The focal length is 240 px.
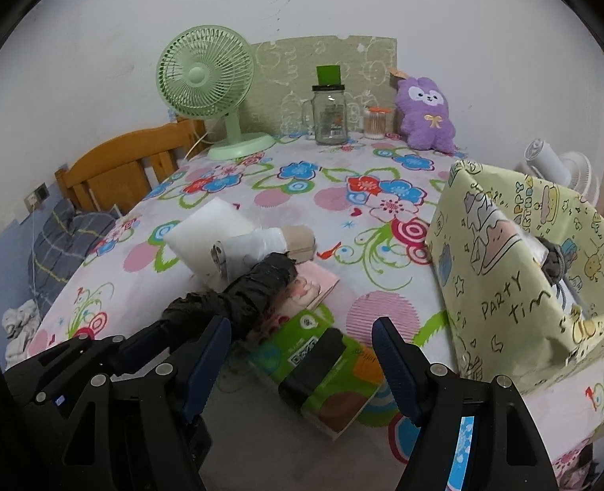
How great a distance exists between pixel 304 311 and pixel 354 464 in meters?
0.108

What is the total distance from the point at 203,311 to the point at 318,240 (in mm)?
151

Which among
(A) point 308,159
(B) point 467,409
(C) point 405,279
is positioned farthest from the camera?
(A) point 308,159

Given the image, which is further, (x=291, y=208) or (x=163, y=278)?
(x=291, y=208)

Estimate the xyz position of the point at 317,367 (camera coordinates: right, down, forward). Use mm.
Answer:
(9, 71, 130)

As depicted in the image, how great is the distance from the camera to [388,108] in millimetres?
561

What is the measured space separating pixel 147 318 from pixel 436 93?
0.704m

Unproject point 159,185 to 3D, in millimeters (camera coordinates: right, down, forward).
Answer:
(-316, -136, 466)

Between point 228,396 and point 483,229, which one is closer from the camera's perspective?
point 483,229

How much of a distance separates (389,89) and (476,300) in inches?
24.59

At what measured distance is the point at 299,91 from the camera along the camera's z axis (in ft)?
1.865

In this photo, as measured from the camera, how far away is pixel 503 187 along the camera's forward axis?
6.00 inches

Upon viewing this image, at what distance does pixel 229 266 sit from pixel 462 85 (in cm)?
74.3

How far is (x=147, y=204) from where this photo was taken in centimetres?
39.8

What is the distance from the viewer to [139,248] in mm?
283

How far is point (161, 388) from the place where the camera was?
60mm

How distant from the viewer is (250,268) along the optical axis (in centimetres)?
18.5

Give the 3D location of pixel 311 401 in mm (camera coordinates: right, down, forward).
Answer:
(5, 84, 112)

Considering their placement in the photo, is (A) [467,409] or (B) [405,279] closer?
(A) [467,409]

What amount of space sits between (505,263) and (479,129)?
0.715 m

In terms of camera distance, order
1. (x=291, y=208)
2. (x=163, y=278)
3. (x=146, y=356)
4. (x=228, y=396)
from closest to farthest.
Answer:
(x=146, y=356)
(x=228, y=396)
(x=163, y=278)
(x=291, y=208)

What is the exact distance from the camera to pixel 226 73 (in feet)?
1.218

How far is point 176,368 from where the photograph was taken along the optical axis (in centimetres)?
7.0
